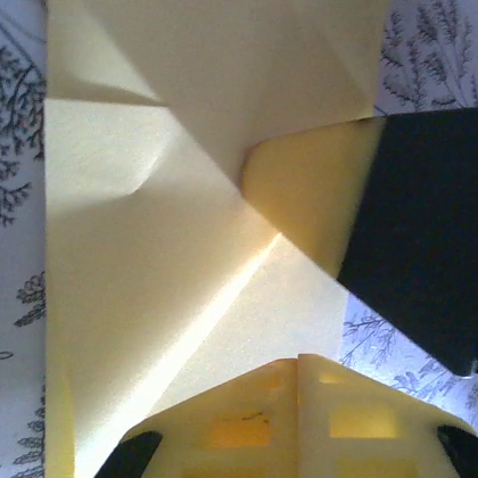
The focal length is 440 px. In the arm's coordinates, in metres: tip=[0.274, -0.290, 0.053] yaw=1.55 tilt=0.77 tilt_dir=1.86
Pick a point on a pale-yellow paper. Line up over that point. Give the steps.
Pale-yellow paper: at (194, 51)
Spot straight below the gripper: (205, 321)
Error right in the picture ≈ 0.001 m
Error up in the picture ≈ 0.069 m
Picture right, in the arm's axes = (cos(yaw), sin(yaw)) = (cos(1.55), sin(1.55)) = (0.021, 1.000)
Picture up, in the arm's axes = (-sin(yaw), cos(yaw)) = (-1.000, 0.021)
Move = error right × picture right + error up × picture up = 0.001 × (0.021, 1.000) + 0.069 × (-1.000, 0.021) = (-0.069, 0.002) m
Target = tip + move = (0.274, -0.290) + (-0.069, 0.002) = (0.205, -0.288) m
Distance to move = √((-0.069)² + 0.002²) = 0.069 m
Already lined up (within 0.02 m)? 0.069 ≥ 0.02, so no
